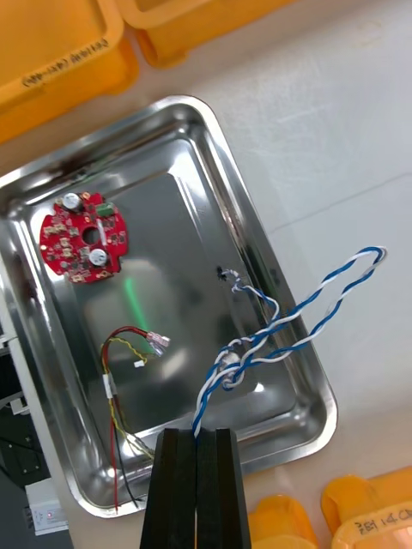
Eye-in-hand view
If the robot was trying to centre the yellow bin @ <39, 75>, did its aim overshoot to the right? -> yes
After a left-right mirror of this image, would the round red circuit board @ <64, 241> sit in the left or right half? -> right
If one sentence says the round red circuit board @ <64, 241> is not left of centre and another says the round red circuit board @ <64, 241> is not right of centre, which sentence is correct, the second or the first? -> the second
